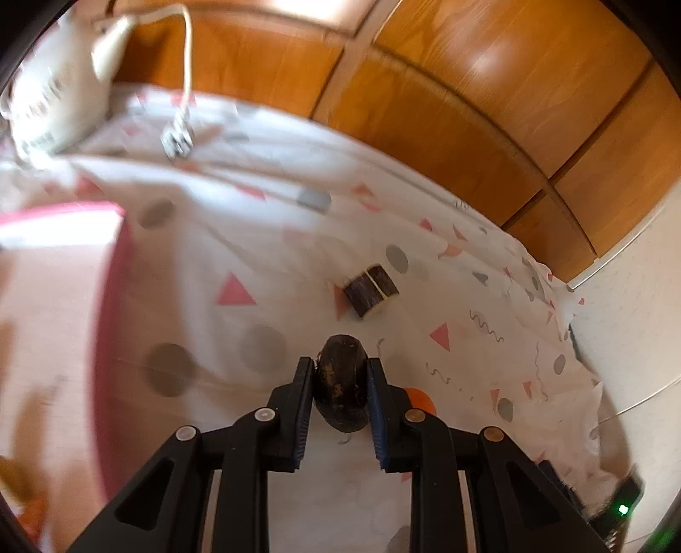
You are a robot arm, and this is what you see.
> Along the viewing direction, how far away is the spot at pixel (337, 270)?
Approx. 209 mm
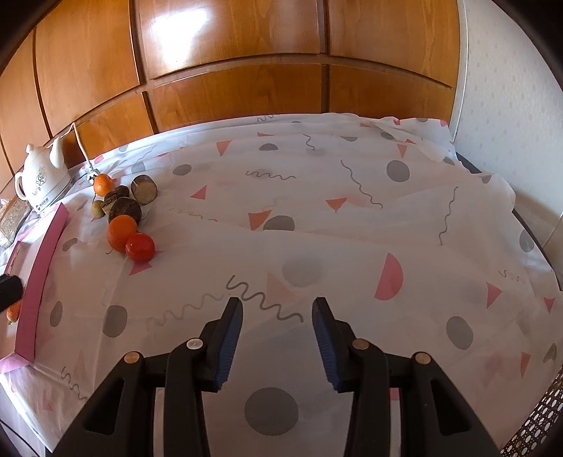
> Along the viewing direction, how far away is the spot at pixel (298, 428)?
Approx. 89 mm
